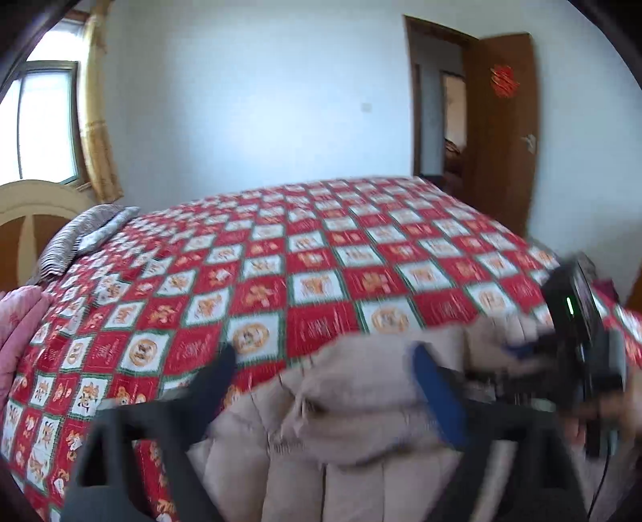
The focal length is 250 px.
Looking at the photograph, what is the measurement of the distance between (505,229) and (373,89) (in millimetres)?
1754

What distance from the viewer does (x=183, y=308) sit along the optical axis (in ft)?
1.292

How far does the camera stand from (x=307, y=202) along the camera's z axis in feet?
2.836

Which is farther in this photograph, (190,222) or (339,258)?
(190,222)

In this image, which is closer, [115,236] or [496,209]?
[115,236]

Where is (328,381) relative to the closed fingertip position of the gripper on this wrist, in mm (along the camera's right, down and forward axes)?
(4, 55, 69)

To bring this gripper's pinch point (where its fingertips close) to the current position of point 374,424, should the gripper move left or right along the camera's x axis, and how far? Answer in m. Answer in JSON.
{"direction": "right", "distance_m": 0.043}

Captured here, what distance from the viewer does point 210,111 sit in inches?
58.13

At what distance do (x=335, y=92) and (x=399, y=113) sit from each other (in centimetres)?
58.8

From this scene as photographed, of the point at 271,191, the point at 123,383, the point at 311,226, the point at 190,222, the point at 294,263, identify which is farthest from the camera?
the point at 271,191

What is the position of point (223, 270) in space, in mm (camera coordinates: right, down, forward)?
(-210, -13, 490)

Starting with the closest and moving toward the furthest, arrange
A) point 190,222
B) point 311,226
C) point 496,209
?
point 311,226
point 190,222
point 496,209

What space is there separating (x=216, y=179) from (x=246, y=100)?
27.32 inches

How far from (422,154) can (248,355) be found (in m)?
4.230

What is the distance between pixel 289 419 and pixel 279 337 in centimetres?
13.8

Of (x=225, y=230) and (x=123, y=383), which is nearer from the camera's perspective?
(x=123, y=383)

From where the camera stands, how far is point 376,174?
79.51 inches

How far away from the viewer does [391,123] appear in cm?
179.2

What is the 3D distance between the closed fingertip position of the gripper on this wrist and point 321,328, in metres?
0.202

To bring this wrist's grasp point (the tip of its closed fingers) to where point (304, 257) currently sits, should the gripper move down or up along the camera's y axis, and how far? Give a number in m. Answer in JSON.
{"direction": "up", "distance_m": 0.073}

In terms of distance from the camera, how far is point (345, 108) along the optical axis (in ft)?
5.496

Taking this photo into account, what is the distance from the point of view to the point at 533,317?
0.979 feet

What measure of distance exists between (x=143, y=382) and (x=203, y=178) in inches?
75.57

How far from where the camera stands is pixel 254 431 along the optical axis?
184 mm

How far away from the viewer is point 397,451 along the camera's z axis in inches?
6.49

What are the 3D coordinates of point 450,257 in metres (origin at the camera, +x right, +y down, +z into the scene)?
(0.265, -0.041, 0.472)

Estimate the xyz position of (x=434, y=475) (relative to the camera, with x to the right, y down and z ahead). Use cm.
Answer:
(8.9, 15.9, 13.5)
